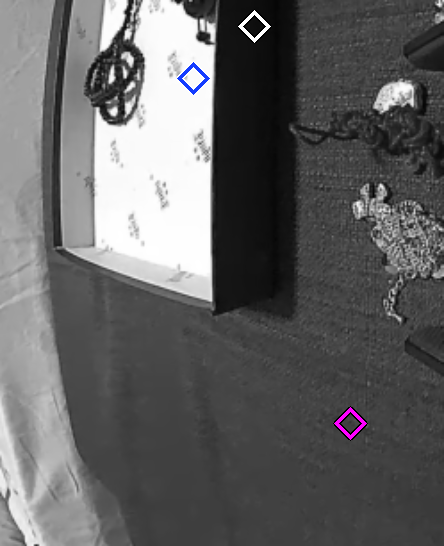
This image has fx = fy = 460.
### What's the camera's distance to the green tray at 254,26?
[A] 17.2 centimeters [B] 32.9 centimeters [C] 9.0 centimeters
[A] 17.2 centimeters

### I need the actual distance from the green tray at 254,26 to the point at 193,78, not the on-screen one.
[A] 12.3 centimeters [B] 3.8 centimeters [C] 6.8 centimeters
[C] 6.8 centimeters

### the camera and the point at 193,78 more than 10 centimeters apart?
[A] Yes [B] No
[A] Yes

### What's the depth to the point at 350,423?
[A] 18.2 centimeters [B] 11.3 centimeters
[A] 18.2 centimeters

